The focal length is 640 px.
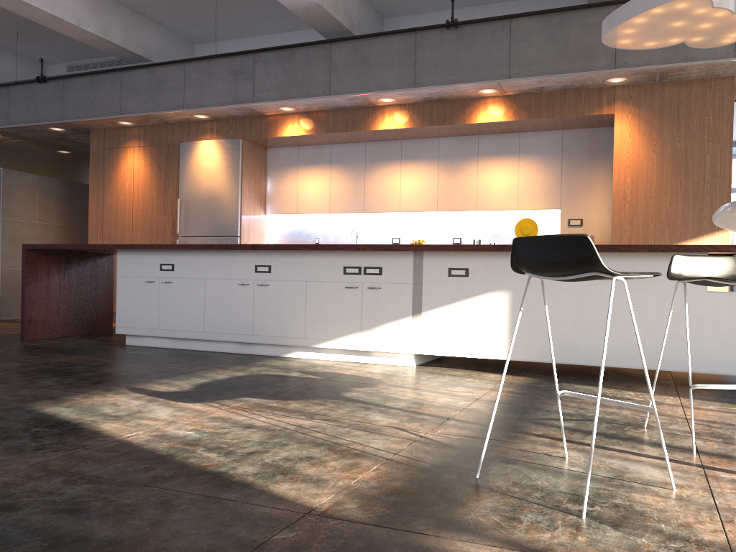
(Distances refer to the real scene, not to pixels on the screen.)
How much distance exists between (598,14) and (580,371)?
3.47 meters

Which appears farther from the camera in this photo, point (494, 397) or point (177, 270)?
point (177, 270)

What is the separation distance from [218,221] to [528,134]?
3.98 metres

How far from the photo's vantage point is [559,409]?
2.41m

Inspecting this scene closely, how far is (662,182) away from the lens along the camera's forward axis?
6293 millimetres

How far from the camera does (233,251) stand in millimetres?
5618

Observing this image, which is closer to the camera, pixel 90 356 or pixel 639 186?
pixel 90 356

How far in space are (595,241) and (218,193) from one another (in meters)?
4.65

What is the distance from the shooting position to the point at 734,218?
208cm

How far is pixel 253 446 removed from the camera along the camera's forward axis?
2.52 metres

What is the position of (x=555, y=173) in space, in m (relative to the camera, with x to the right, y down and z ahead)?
(1.82, -1.32, 7.21)

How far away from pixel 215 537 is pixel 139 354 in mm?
4140

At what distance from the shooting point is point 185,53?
885 centimetres

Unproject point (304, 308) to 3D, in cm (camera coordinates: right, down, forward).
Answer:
(-76, 16, 536)

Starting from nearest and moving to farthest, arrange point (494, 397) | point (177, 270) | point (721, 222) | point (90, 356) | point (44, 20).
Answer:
point (721, 222), point (494, 397), point (90, 356), point (177, 270), point (44, 20)

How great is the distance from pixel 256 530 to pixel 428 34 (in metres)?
6.02

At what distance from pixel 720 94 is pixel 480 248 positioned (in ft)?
10.7

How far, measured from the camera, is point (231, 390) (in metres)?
3.77

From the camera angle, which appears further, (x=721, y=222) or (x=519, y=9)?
(x=519, y=9)

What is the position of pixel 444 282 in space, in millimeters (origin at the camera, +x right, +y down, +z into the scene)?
(382, -55, 4919)

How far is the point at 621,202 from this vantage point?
6.43m

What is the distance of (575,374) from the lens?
4.82 metres

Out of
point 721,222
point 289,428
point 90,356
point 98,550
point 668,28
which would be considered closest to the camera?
point 98,550
